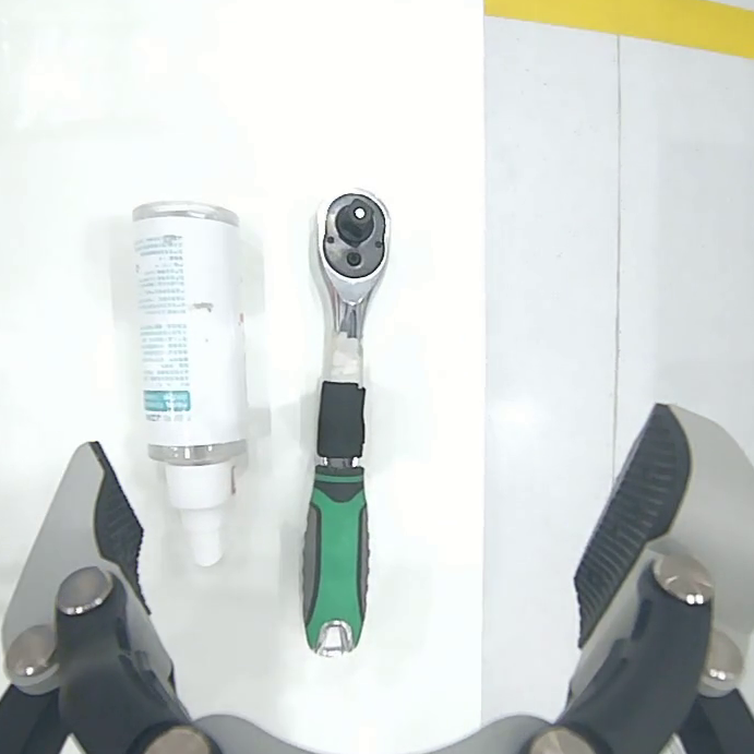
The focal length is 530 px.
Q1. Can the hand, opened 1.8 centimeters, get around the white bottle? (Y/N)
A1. N

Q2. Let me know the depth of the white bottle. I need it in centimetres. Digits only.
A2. 19.3

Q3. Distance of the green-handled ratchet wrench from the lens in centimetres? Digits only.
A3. 22.6

